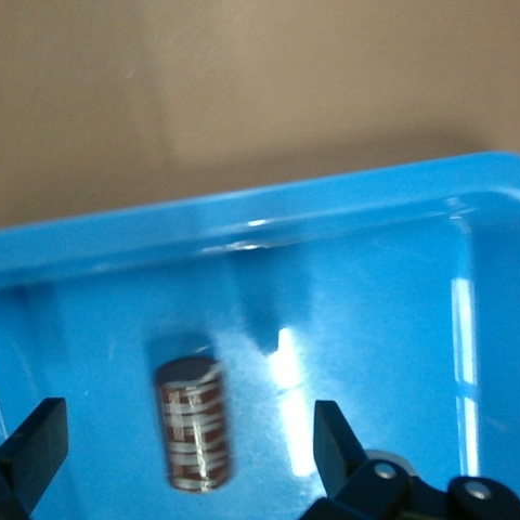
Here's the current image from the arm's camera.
Horizontally, the gripper falls on this side of the tray at pixel (392, 293) in the photo: left
For the brown cylindrical electrolytic capacitor versus the tray at pixel (392, 293) in the camera frame, the vertical direction is down.
The side of the image the brown cylindrical electrolytic capacitor must move toward to reach the tray at pixel (392, 293) is the right.
